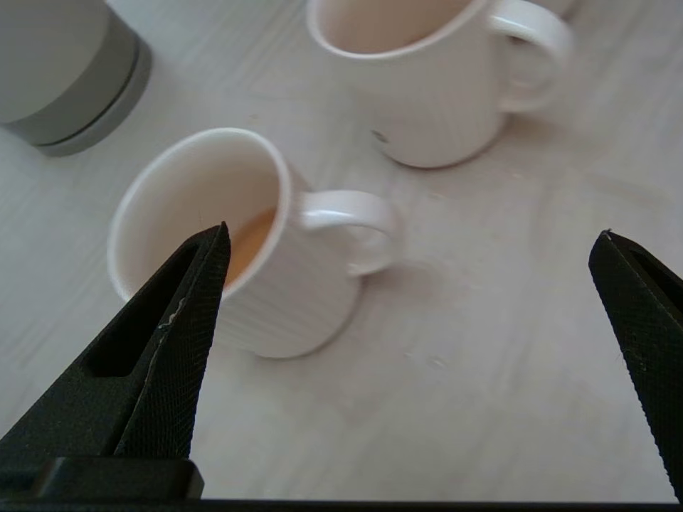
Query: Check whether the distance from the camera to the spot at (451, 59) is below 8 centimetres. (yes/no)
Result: no
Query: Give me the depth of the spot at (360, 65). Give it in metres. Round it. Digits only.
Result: 0.20
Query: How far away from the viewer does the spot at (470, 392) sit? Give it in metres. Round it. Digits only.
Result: 0.22
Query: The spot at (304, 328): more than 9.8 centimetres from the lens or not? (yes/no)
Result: yes
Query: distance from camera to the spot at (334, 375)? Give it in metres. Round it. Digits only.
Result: 0.25
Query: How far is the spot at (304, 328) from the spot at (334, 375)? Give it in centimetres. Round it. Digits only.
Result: 3
